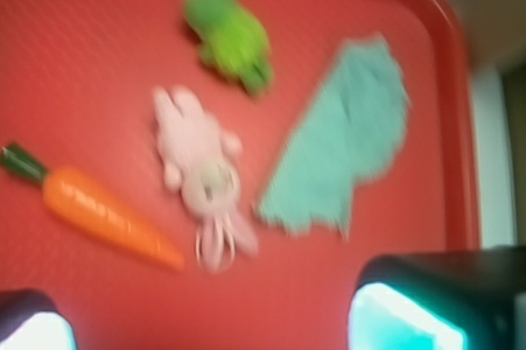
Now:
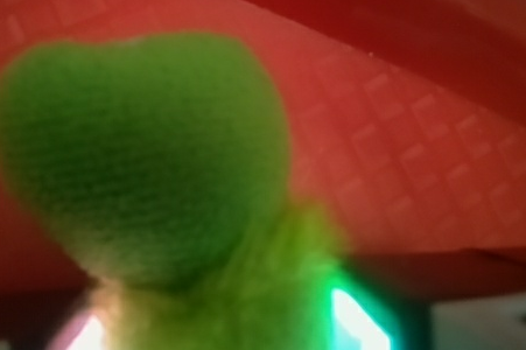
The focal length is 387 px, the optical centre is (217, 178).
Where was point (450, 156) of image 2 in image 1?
[283, 2]
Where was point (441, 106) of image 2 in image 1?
out of view
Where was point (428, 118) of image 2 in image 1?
out of view
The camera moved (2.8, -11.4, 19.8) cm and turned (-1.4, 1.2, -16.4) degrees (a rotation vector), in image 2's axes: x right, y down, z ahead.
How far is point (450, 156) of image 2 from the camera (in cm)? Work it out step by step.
In image 1: (283, 2)
Lens distortion: too large to triangulate
Depth by eye: about 8.0 cm
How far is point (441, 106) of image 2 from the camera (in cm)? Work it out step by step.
In image 1: out of view, so can't triangulate
Depth by eye: about 8.1 cm
